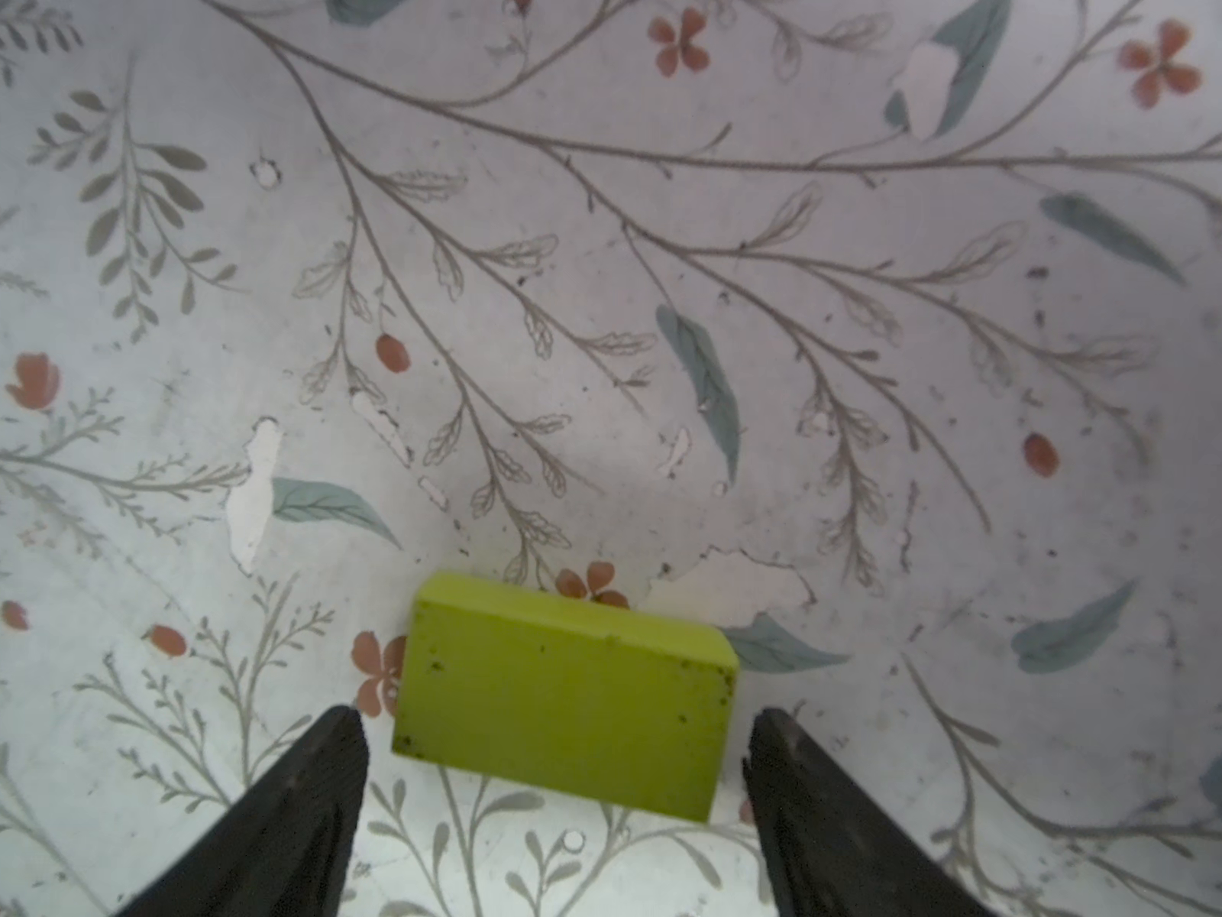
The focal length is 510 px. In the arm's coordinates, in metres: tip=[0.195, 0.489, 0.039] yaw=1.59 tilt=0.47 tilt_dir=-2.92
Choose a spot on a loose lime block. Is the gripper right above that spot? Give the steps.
Loose lime block: at (568, 698)
Spot straight below the gripper: (559, 743)
Offset right in the picture ≈ 0.002 m
Offset up in the picture ≈ 0.009 m
Picture right, in the arm's axes = (cos(yaw), sin(yaw)) = (cos(1.59), sin(1.59)) = (-0.019, 1.000)
Picture up, in the arm's axes = (-sin(yaw), cos(yaw)) = (-1.000, -0.019)
Move = offset right × picture right + offset up × picture up = 0.002 × (-0.019, 1.000) + 0.009 × (-1.000, -0.019) = (-0.009, 0.002) m
Target = tip + move = (0.195, 0.489) + (-0.009, 0.002) = (0.186, 0.491) m
Distance to move = √((-0.009)² + 0.002²) = 0.009 m
Lined up (within 0.02 m)? 0.009 < 0.02, so yes
